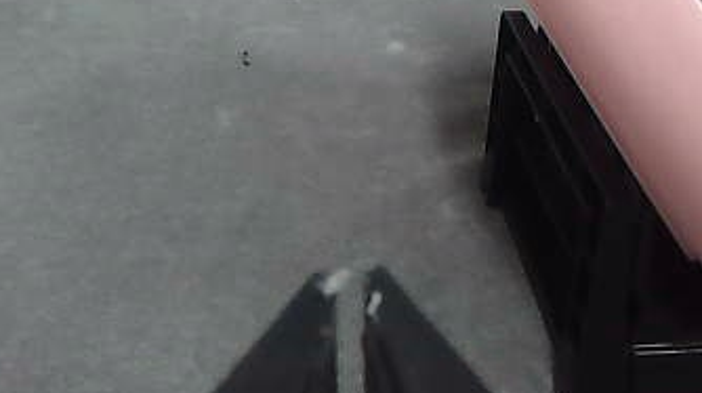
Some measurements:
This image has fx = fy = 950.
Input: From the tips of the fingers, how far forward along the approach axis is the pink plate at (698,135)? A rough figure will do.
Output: Roughly 3 inches.
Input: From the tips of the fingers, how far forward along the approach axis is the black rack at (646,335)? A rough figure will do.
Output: Roughly 5 inches.
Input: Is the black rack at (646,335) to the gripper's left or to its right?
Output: Right.
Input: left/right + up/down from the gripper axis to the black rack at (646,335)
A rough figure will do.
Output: 3 inches to the right and 4 inches down.
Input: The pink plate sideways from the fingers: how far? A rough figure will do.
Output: 3 inches to the right.
